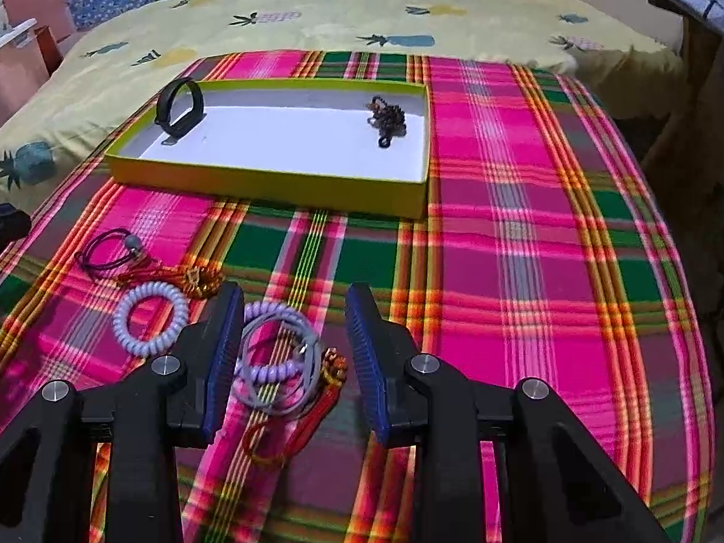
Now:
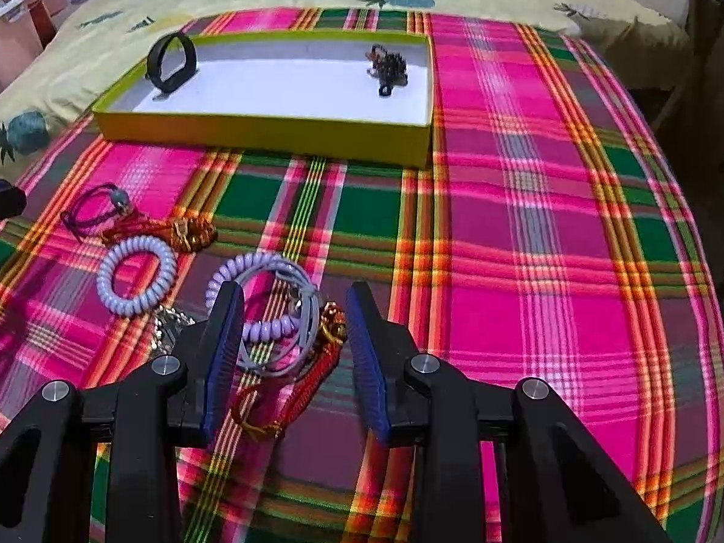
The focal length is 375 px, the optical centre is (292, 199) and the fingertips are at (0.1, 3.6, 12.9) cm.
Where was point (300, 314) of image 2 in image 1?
[304, 360]
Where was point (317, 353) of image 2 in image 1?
[318, 393]
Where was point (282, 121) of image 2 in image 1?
[286, 176]
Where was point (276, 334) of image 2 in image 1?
[282, 376]
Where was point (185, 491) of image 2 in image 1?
[198, 514]
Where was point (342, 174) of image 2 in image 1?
[343, 226]
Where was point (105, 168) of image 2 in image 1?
[117, 211]
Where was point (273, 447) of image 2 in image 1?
[279, 476]
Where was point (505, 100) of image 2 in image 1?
[499, 148]
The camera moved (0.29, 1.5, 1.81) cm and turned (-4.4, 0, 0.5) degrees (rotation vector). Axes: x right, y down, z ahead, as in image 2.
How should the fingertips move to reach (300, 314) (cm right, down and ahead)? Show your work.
Same point in image 1: (304, 360)
Lens distortion: too large to triangulate
Depth by eye ≈ 17.0 cm
Right of the camera ≈ 0.4 cm
Down from the camera ≈ 5.4 cm
From the fingertips = (right, down, depth) - fingertips = (0.4, 5.4, 17.0) - (0.1, 3.6, 12.9) = (0.3, 1.8, 4.1) cm
Is that point where the fingertips would close? no
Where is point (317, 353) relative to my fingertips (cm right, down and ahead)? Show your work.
Same point in image 1: (318, 393)
Lens distortion: too large to triangulate
Depth by eye ≈ 16.1 cm
Right of the camera ≈ 1.1 cm
Down from the camera ≈ 7.0 cm
From the fingertips = (right, down, depth) - fingertips = (1.1, 7.0, 16.1) - (0.1, 3.6, 12.9) = (1.0, 3.4, 3.2) cm
Is that point where the fingertips would close? no
